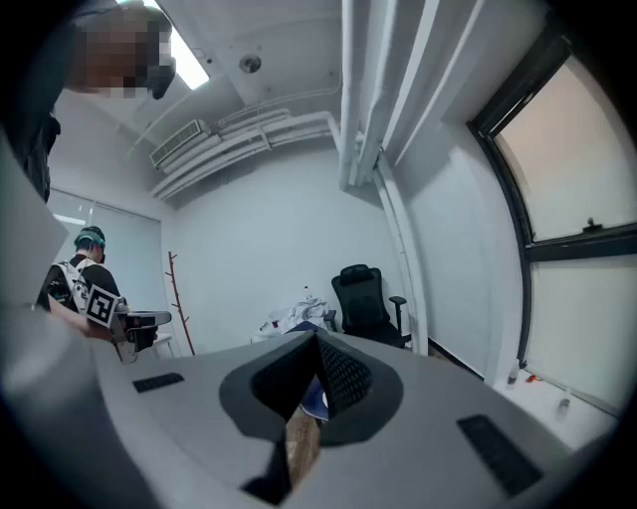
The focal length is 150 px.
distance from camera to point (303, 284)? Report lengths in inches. Roughly 63.9 inches from the viewpoint.
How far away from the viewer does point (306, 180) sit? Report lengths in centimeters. 170.5 centimeters.
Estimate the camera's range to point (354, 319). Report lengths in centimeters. Somewhere near 138.4 centimeters.
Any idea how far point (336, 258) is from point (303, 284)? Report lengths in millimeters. ~467 millimeters
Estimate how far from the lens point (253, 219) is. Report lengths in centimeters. Around 172.1 centimeters.
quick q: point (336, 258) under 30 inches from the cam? No
